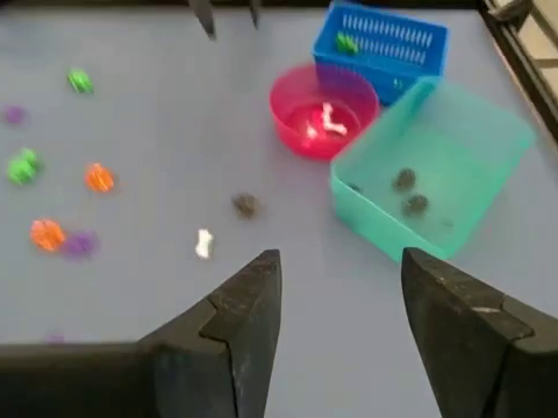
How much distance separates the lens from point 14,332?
320mm

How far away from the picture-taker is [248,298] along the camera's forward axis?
75 millimetres

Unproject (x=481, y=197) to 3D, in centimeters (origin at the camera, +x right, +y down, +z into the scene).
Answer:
(21.5, -1.2, 38.2)

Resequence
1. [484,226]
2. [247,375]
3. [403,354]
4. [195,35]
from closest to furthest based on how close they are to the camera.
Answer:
[247,375] → [403,354] → [484,226] → [195,35]

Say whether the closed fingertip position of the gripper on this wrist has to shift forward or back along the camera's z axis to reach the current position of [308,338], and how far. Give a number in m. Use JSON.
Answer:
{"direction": "forward", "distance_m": 0.205}

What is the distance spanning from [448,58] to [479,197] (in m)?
0.236

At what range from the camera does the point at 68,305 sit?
0.330 metres

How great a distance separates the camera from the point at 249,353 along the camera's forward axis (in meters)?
0.071

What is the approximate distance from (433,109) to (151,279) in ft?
1.133

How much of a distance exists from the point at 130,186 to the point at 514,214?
1.308 ft

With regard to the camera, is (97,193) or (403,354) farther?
(97,193)

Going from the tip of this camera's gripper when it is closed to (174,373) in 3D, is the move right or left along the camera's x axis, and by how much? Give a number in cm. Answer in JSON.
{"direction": "left", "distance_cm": 3.0}

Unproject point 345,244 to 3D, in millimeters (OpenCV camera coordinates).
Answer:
(65, 34, 358)

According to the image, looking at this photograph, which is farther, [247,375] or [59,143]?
[59,143]

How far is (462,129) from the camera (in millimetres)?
405

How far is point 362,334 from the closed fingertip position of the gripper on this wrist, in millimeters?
229

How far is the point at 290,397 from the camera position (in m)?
0.289

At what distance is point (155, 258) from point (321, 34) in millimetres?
323

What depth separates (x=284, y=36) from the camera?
0.533m

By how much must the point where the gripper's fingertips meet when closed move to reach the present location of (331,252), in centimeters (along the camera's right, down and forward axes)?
(3.2, 2.3, 24.6)

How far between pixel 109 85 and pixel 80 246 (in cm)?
22.6

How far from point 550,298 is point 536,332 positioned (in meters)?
0.347

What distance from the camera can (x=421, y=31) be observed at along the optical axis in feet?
1.524

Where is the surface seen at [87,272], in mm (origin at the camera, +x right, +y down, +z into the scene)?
(-170, 56, 347)

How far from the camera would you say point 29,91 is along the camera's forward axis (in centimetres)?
47.4

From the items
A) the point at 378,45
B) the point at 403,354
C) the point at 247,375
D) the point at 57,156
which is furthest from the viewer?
the point at 378,45

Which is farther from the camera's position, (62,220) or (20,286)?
(62,220)
